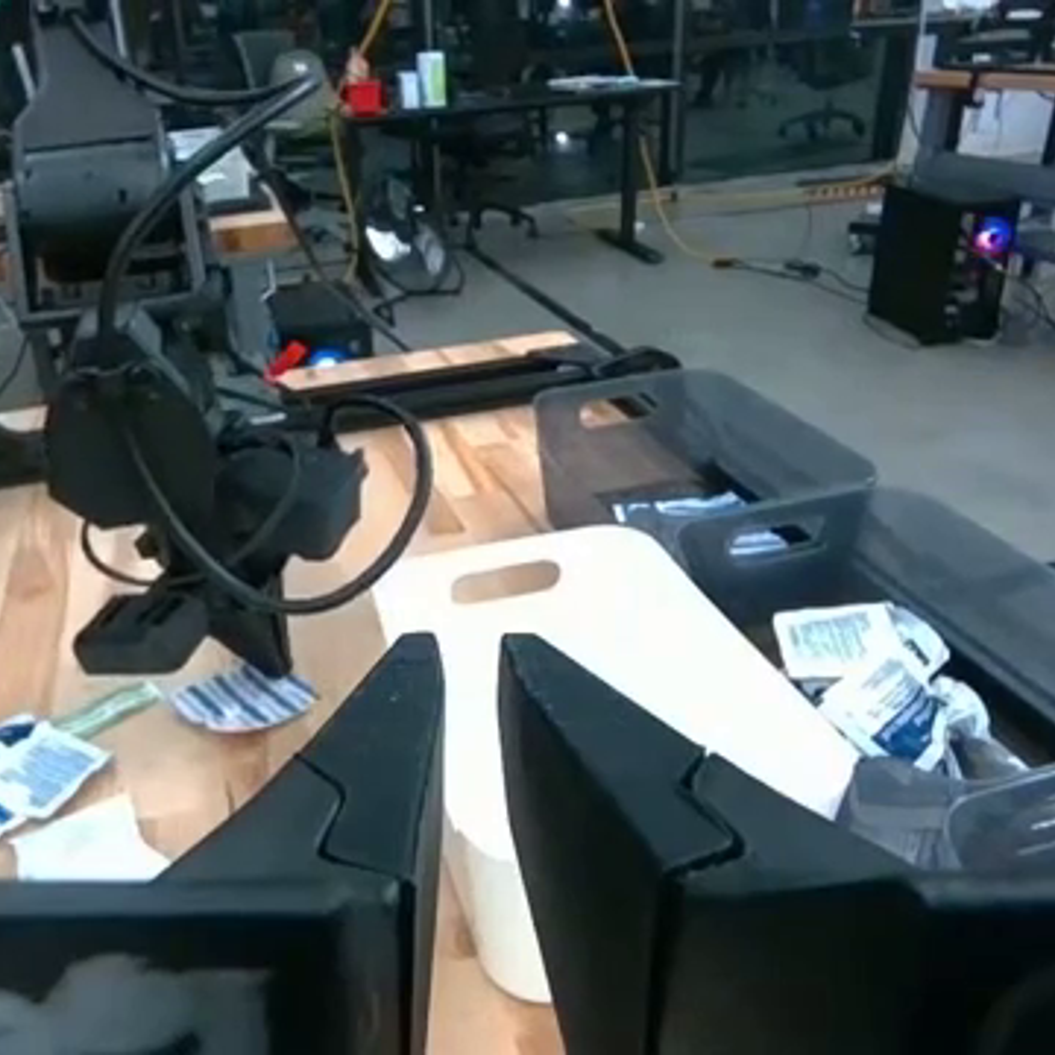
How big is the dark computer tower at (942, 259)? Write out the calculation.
Physical span: about 47.2 cm
Opposite edges: (929, 345), (954, 191)
Span in the image = sqrt((954 - 929)^2 + (345 - 191)^2) = 156 px
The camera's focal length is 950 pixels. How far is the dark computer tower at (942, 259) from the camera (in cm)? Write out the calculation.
Distance = focal length * physical span / span in the image = 950 * 47.2 / 156 = 287.4 cm
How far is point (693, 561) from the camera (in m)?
0.472
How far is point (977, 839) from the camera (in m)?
0.303
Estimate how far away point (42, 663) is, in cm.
54.4
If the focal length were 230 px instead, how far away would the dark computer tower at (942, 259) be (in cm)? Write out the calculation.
Distance = focal length * physical span / span in the image = 230 * 47.2 / 156 = 69.6 cm
